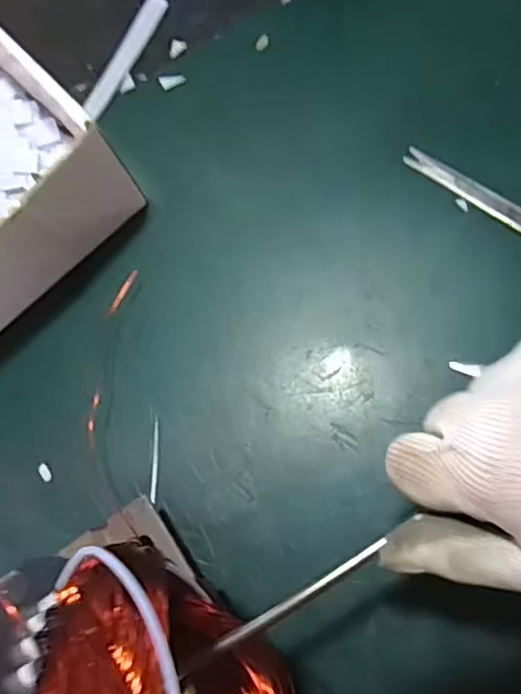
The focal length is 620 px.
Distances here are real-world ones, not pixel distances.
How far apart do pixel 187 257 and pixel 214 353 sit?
0.065 m

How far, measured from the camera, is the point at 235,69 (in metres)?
0.435

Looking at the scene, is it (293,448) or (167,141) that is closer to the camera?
(293,448)

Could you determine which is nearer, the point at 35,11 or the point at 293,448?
the point at 293,448

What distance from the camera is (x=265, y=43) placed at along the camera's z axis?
1.431 ft

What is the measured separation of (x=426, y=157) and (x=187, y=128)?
157 mm

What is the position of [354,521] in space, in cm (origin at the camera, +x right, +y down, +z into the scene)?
(5.5, 9.9, 33.5)

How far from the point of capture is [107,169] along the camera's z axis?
36.6 centimetres

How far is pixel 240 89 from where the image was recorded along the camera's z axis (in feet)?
1.408

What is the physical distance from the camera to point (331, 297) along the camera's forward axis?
38.0 cm

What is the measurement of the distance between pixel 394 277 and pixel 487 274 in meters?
0.057

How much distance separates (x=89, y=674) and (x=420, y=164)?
1.106ft

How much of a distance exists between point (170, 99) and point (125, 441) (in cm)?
22.9

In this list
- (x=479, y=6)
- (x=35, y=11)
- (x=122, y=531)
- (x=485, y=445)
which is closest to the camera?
(x=485, y=445)

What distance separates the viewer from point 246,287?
0.389 m

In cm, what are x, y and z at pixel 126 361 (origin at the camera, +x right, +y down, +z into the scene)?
(-7.5, 1.1, 38.3)

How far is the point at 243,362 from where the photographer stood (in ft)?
1.233

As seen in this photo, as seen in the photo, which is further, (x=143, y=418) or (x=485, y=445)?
(x=143, y=418)

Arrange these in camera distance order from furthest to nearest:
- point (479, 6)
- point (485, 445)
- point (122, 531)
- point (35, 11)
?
point (35, 11) > point (479, 6) > point (122, 531) > point (485, 445)

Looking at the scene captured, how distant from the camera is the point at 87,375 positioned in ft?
1.262

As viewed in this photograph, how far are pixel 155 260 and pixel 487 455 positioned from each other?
0.261 meters

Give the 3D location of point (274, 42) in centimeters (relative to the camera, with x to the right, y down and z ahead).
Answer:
(1.5, -20.2, 43.5)

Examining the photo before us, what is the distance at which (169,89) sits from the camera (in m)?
0.438
